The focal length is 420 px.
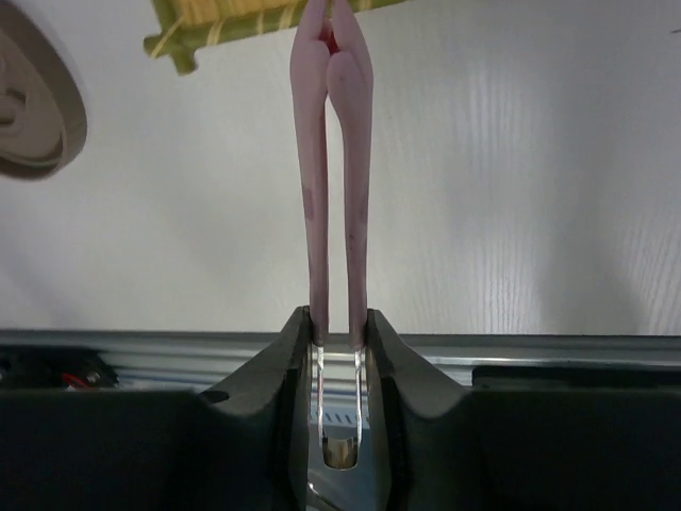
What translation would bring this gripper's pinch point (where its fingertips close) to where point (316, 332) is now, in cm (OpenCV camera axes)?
(-0.7, 0.4, -1.6)

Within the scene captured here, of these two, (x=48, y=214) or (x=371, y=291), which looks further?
(x=48, y=214)

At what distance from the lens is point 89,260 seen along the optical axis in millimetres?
349

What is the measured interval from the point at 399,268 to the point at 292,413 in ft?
0.67

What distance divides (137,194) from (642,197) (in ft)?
0.99

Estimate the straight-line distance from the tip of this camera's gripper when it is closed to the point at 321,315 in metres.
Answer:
0.02

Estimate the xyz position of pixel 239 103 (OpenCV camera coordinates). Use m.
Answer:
(-0.056, -0.083, 0.221)

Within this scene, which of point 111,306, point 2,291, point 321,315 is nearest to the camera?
point 321,315

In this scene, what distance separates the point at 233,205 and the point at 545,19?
0.642 feet

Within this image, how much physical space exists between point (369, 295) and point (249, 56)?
17.2 cm

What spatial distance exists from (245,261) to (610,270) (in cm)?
23.7

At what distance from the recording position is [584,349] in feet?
0.94

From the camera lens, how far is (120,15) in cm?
20.2

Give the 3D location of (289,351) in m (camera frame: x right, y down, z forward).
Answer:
(-0.013, 0.022, 0.100)

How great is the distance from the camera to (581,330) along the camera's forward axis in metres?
0.28

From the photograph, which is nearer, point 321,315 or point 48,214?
point 321,315

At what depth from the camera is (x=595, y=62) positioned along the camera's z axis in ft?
0.56

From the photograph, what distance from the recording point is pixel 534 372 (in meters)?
0.31

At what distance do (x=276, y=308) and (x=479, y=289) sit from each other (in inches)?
6.21

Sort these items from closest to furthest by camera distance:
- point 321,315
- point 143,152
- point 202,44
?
point 321,315
point 202,44
point 143,152

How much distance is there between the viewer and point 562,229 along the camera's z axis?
22.9 cm

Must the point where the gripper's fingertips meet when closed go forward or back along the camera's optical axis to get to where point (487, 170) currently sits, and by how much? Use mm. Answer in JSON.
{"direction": "forward", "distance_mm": 66}

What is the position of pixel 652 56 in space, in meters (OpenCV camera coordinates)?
(0.124, -0.082, 0.166)

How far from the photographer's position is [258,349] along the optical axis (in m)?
0.38

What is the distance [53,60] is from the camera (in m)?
0.22

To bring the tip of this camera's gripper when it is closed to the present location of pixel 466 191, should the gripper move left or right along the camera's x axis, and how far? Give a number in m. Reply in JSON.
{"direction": "right", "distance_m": 0.068}
